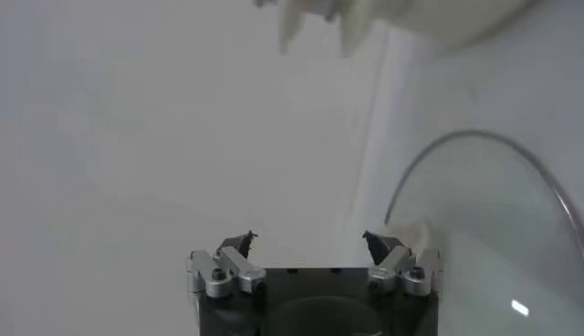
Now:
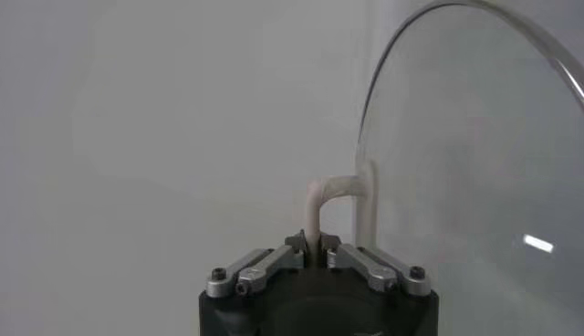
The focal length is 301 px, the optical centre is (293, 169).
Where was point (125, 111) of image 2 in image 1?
[137, 141]
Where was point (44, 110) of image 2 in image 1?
[62, 131]
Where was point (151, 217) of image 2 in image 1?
[144, 237]
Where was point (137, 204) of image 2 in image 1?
[133, 224]
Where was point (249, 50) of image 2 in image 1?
[255, 103]
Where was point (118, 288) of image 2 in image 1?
[100, 302]
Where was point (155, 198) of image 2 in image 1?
[151, 220]
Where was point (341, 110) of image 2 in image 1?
[327, 161]
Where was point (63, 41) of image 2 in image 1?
[92, 74]
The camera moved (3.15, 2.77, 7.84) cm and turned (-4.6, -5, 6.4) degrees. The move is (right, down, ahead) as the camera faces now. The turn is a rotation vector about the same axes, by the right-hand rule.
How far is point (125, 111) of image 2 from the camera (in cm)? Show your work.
Match in image 1: (137, 141)
Lens distortion: small
With the camera's turn undone = (137, 141) rotated by (4.6, 5, -6.4) degrees = (164, 134)
Disparity in x = 164 - 125 = 39 px
Pixels from centre = 164 - 293 = -129 px
Depth = (focal length * move right - pixels from centre * move ahead) / disparity = (301 * 3.15 - (-129) * 7.84) / 39 = (948.15 - (-1011.36)) / 39 = 1959.51 / 39 = 50.2 cm
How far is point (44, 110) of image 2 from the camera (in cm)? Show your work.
Match in image 1: (62, 131)
Lens distortion: small
With the camera's turn undone = (62, 131) rotated by (4.6, 5, -6.4) degrees = (95, 133)
Disparity in x = 95 - 44 = 51 px
Pixels from centre = 95 - 293 = -198 px
Depth = (focal length * move right - pixels from centre * move ahead) / disparity = (301 * 3.15 - (-198) * 7.84) / 51 = (948.15 - (-1552.32)) / 51 = 2500.47 / 51 = 49.0 cm
